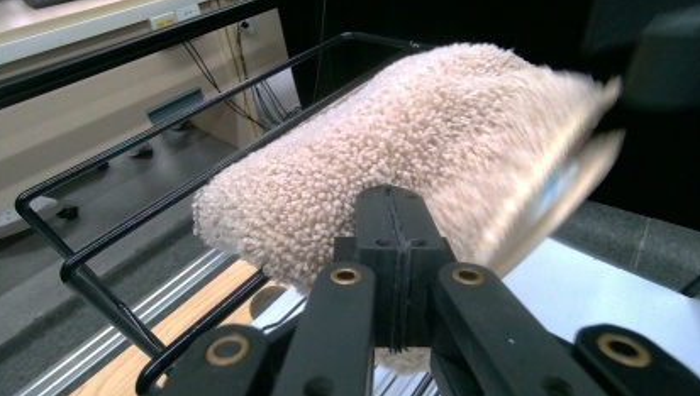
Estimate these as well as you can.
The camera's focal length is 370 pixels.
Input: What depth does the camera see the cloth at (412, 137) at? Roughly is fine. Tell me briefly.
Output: That's 11 centimeters.
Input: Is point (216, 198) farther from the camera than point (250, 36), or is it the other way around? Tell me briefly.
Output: Probably point (250, 36).
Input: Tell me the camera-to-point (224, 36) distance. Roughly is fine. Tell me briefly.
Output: Maybe 130 centimeters.
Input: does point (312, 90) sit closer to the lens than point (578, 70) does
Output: No.
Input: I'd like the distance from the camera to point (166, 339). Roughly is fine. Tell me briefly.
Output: 39 centimeters or so.
